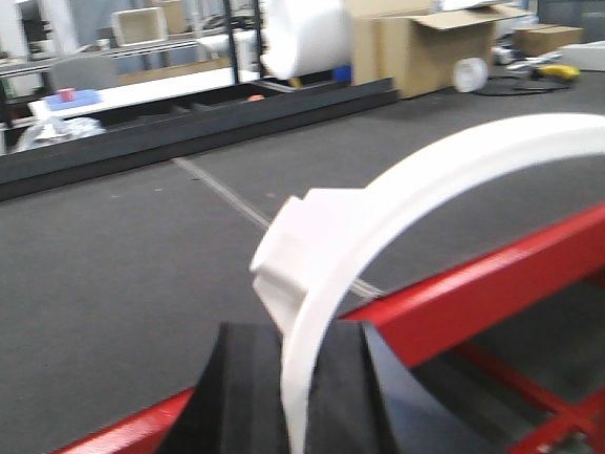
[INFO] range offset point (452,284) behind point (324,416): 58.8 centimetres
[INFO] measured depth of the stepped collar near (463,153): 10.8 centimetres
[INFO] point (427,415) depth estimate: 8.1 centimetres
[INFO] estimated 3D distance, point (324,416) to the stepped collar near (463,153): 6.0 centimetres
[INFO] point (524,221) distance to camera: 82.7 centimetres
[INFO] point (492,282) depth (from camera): 70.8 centimetres
